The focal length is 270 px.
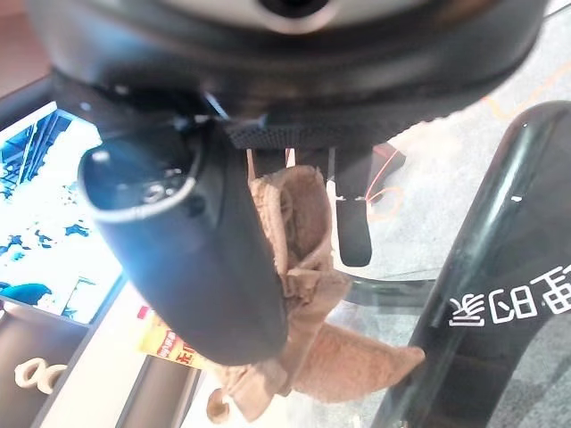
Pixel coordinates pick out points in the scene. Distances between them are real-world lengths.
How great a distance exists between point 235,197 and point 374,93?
37mm

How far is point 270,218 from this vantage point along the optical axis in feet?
0.31

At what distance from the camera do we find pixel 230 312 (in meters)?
0.07

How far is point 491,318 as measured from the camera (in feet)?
0.57

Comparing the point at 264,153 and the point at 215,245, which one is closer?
the point at 215,245

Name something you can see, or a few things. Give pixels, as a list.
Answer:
- cloth (303, 294)

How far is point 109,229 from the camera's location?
0.178 ft

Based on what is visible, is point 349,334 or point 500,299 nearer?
point 349,334

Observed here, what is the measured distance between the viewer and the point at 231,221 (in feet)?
0.21

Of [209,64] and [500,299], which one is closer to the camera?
[209,64]

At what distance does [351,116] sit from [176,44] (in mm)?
35

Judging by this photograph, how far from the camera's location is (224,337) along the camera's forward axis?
0.268 feet

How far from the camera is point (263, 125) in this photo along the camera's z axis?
60mm

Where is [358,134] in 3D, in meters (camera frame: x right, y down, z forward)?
(0.018, -0.021, 0.065)

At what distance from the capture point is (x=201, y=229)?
0.188 ft

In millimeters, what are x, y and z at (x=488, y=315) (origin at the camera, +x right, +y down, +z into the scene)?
(133, 61, 176)

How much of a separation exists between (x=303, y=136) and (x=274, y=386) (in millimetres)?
103
